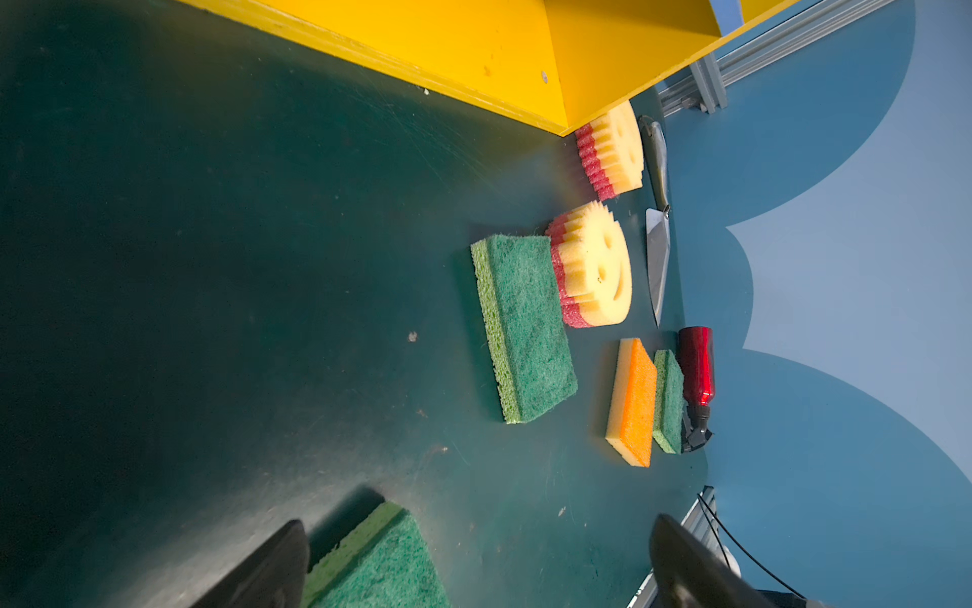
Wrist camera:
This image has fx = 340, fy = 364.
### How far must you still advance to be level with the orange-topped sponge at (636, 376)? I need it in m.
0.249m

### from the fingertips, is the green sponge at (514, 264) under 0.27m away
Yes

### How far is the orange-topped sponge at (636, 376) laterally from where the fingertips are? I need it in m.
Right by 0.175m

